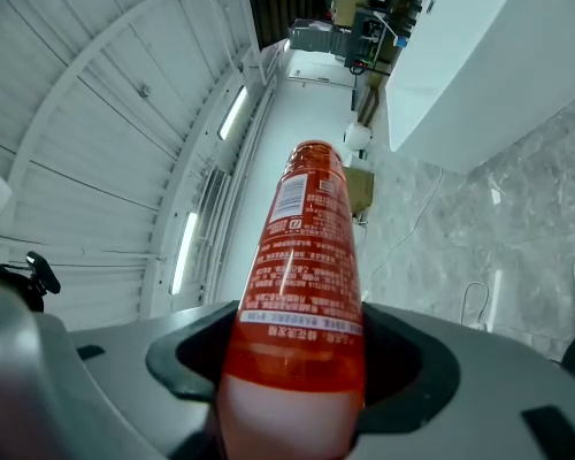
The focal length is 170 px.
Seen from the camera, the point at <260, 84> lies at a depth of 133.4 in.
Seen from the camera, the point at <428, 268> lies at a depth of 43.3 in.
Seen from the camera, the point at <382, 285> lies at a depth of 71.0 in.
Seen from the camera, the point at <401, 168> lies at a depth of 67.8 in.
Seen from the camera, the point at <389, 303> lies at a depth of 61.4 in.
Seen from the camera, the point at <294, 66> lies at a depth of 156.8 in.
